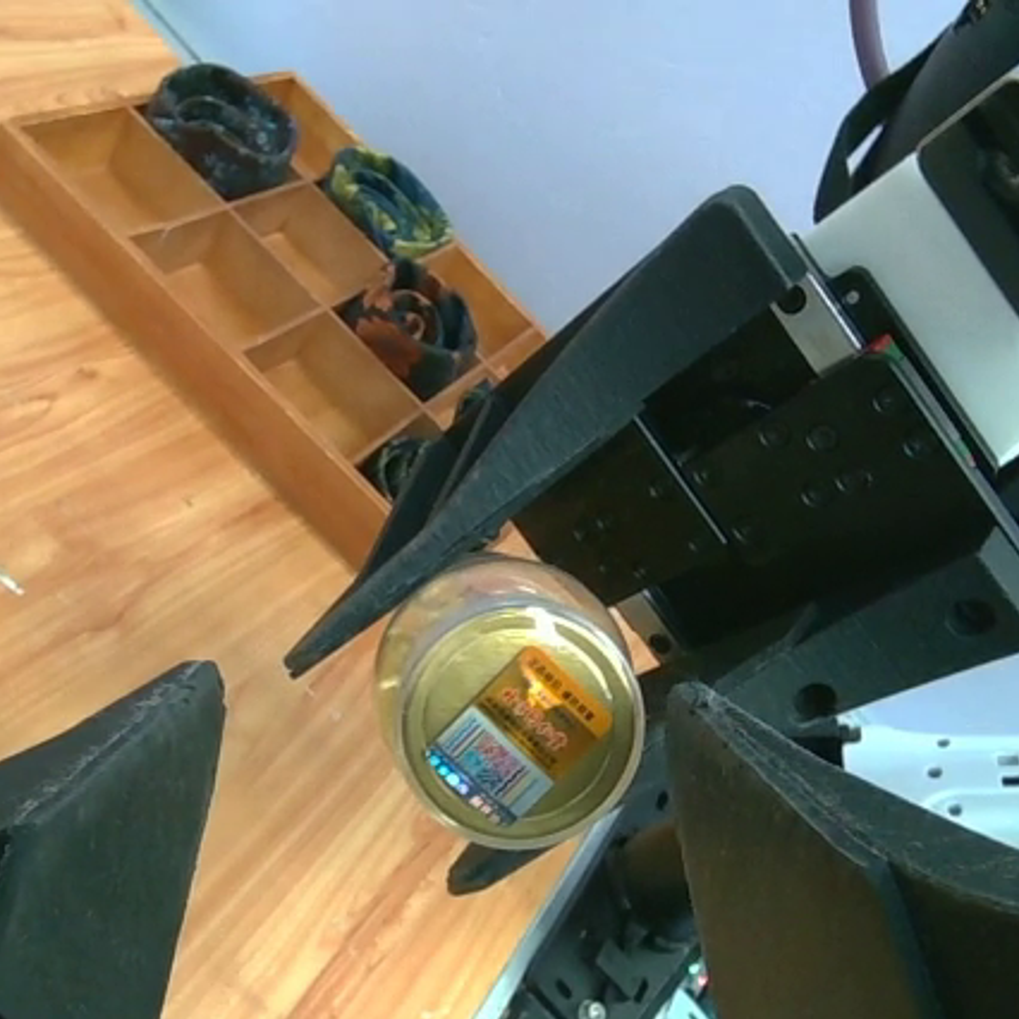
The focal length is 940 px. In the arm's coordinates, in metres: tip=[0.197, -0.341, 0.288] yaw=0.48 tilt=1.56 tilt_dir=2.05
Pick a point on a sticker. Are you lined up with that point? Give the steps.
Sticker: pixel (529, 728)
Spot straight below the gripper: (440, 698)
Error right in the picture ≈ 0.012 m
Error up in the picture ≈ -0.005 m
Picture right, in the arm's axes = (cos(yaw), sin(yaw)) = (cos(0.48), sin(0.48)) = (0.887, 0.462)
Picture up, in the arm's axes = (-sin(yaw), cos(yaw)) = (-0.462, 0.887)
Move = error right × picture right + error up × picture up = 0.012 × (0.887, 0.462) + (-0.005) × (-0.462, 0.887) = (0.013, 0.001) m
Goal = tip + move = (0.197, -0.341) + (0.013, 0.001) = (0.210, -0.340) m
Distance to move = √(0.013² + 0.001²) = 0.013 m
Lined up (within 0.02 m)? 0.013 < 0.02, so yes
